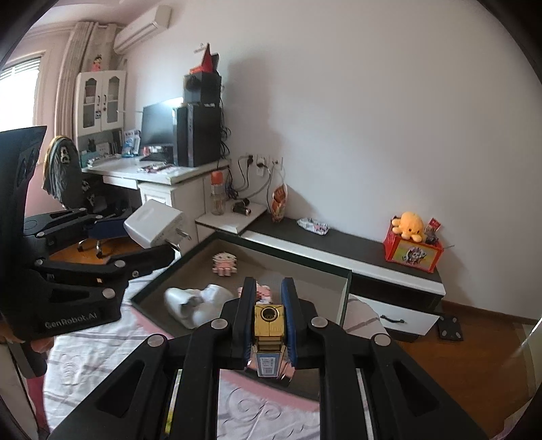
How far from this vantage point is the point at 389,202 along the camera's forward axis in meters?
1.070

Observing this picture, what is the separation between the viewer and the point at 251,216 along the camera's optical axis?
4.134 ft

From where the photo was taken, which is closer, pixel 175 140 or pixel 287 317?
pixel 287 317

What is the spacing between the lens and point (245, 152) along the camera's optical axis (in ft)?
4.284

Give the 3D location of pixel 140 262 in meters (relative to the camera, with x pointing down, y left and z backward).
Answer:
(0.021, 0.085, -0.121)

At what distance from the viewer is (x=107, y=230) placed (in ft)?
0.471

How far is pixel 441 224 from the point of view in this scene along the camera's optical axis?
96.3 centimetres

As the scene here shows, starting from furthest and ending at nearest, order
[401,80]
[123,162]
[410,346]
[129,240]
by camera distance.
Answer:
[129,240] → [123,162] → [410,346] → [401,80]

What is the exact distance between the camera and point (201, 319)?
0.256 meters

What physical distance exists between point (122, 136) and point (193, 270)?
225.8cm

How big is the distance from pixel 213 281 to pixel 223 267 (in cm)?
3.1

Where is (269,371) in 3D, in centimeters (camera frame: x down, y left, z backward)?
(7.5, -0.1, -9.5)

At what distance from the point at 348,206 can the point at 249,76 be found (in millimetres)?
1046

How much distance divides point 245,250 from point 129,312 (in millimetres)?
253

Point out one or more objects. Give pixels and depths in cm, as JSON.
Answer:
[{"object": "tray", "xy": [344, 297], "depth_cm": 30.8}, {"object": "slim gold-and-blue box", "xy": [269, 338], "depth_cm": 8.2}]

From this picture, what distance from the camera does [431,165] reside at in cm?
87.0

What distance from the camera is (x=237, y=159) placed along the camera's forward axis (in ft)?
4.385
